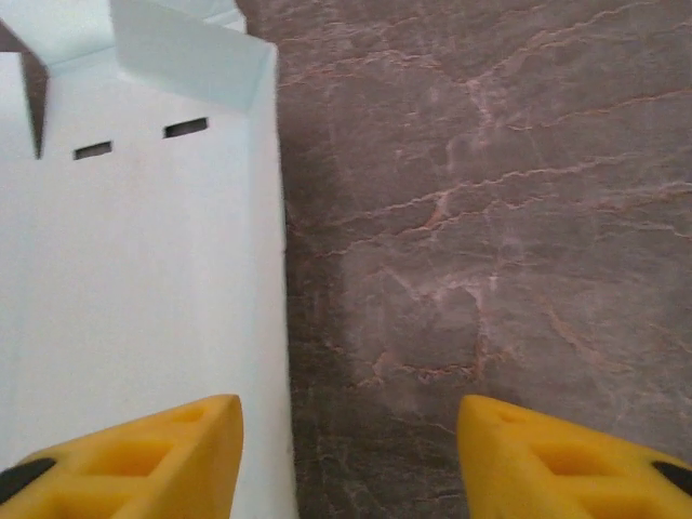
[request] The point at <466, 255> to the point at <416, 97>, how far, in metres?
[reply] Just about 0.062 m.
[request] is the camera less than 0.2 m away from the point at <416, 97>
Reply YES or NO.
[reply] YES
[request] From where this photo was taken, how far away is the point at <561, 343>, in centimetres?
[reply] I'd estimate 12.5 cm.
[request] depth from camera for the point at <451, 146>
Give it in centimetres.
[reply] It's 14.7 cm away.
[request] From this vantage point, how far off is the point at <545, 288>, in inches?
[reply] Depth: 5.1 in.
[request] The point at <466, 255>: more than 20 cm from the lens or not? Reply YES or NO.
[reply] NO
